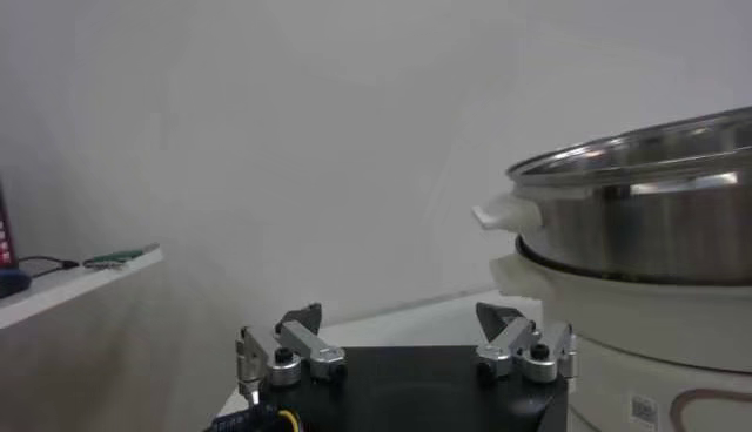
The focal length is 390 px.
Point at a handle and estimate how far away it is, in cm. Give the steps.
Location: (510, 214)
Opposite edges: (474, 213), (539, 213)
Size in the image = 539 − 474 = 65 px
True size ≈ 5.5 cm
Distance from the camera = focal length × true size / size in the image = 390 × 5.5 / 65 = 33.0 cm
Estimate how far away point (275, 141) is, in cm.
64.1
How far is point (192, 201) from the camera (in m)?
0.668
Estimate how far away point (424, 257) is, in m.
0.661
